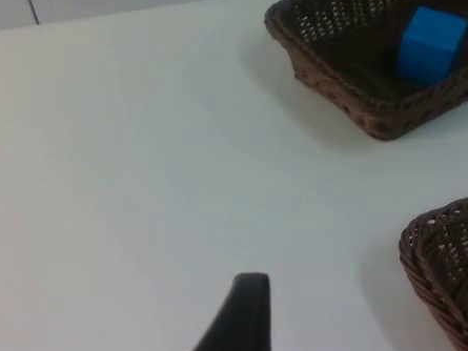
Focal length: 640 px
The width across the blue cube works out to 5 cm.
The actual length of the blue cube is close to 7 cm.
